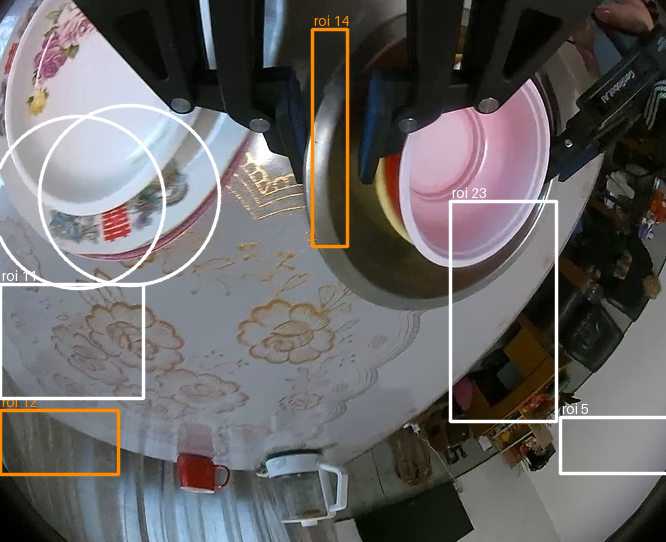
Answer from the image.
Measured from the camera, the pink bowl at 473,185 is 5.7 inches away.
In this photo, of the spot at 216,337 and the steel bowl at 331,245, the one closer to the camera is the steel bowl at 331,245.
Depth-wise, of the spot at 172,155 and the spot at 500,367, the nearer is the spot at 172,155.
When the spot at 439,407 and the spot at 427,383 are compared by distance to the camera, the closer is the spot at 427,383.
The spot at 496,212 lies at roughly 5.5 inches from the camera.
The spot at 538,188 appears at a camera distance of 4.6 inches.
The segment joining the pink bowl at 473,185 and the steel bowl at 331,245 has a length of 4.1 inches.
